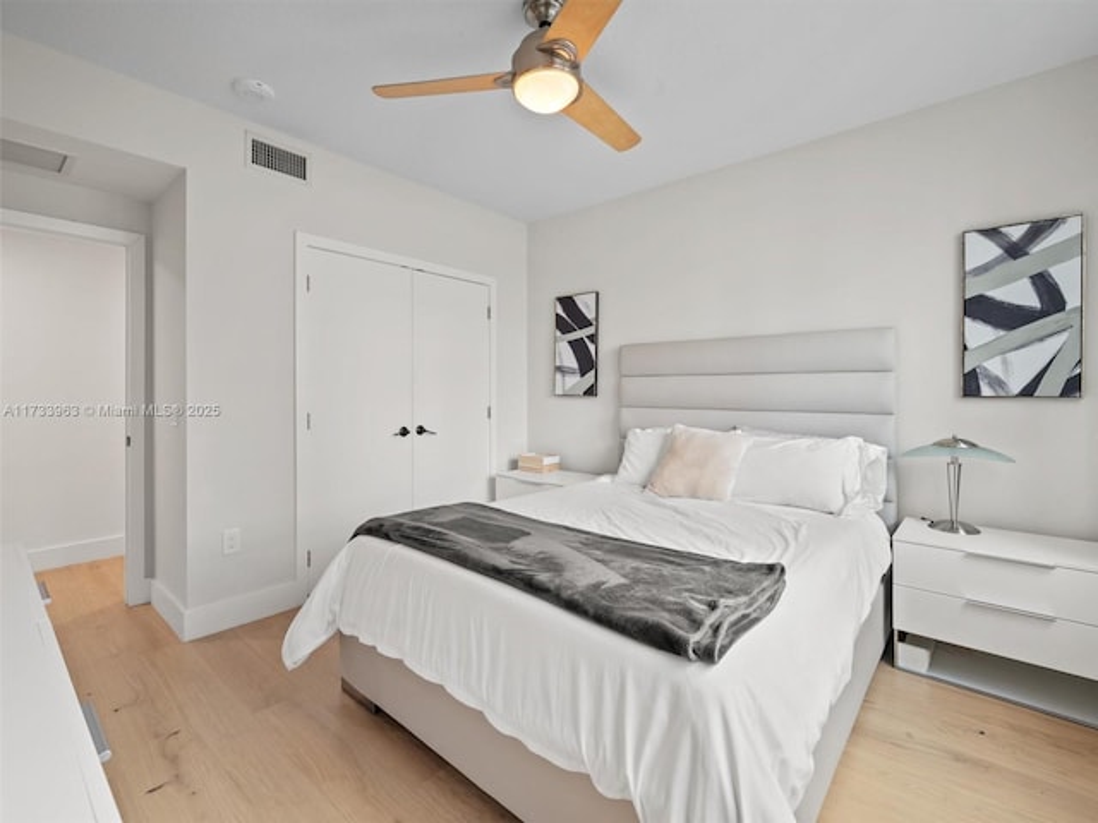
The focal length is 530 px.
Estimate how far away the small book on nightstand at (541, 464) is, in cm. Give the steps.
Edge pixels: (517, 461), (560, 465)
Actual span ≈ 32.9 cm
Apparent span = √((560 − 517)² + (465 − 461)²) = 43 px
Distance from the camera = focal length × actual span / apparent span = 530 × 32.9 / 43 = 405.5 cm
